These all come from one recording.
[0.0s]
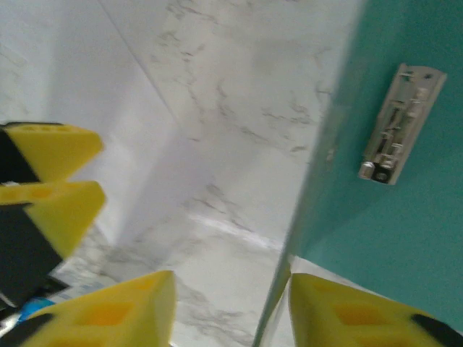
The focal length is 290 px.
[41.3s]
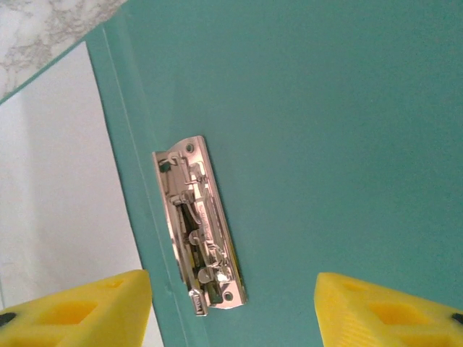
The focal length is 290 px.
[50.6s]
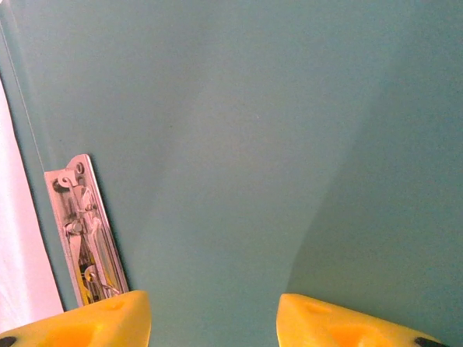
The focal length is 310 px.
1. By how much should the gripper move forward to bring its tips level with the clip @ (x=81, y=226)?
2.3 inches.
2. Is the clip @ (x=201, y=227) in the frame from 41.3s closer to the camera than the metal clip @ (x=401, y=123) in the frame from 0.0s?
Yes.
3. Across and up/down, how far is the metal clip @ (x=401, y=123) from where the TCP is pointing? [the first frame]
5.6 inches to the right, then 0.5 inches up.
